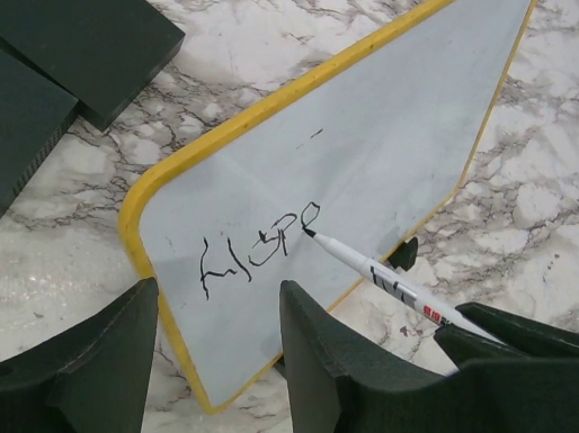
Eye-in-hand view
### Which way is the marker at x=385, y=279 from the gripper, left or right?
Right

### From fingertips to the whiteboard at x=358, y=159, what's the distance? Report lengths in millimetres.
120 millimeters

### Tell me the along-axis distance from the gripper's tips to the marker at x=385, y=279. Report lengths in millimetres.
36 millimeters

